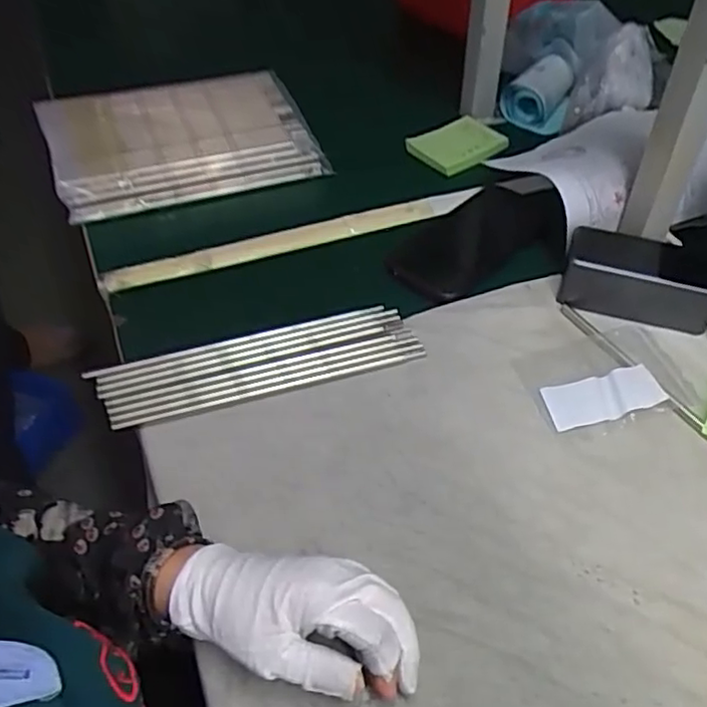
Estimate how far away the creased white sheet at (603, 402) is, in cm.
49.7
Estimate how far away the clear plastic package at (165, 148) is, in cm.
67.5
